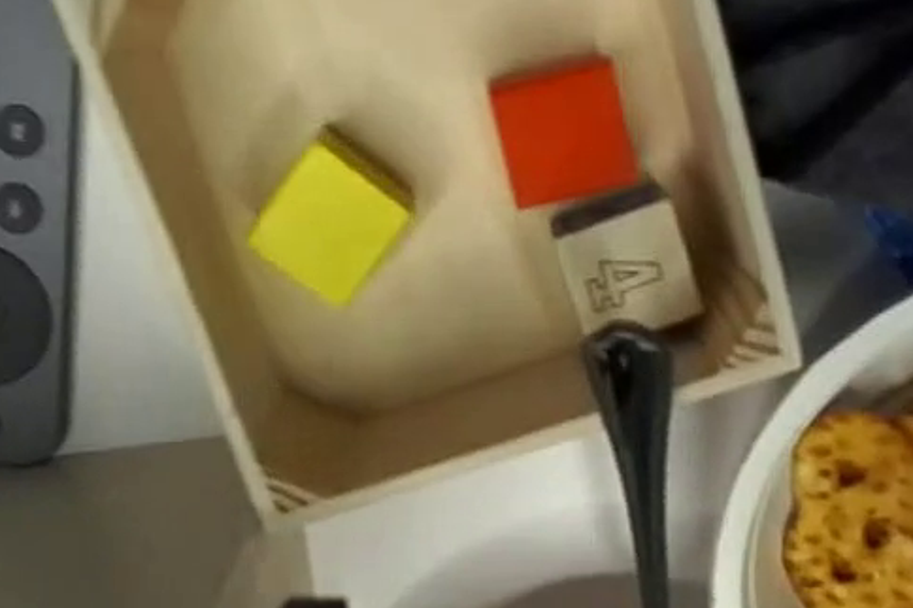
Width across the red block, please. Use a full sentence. Measured across, the red block comes to 3.0 cm.
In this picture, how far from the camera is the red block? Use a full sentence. The camera is separated from the red block by 32.6 cm.
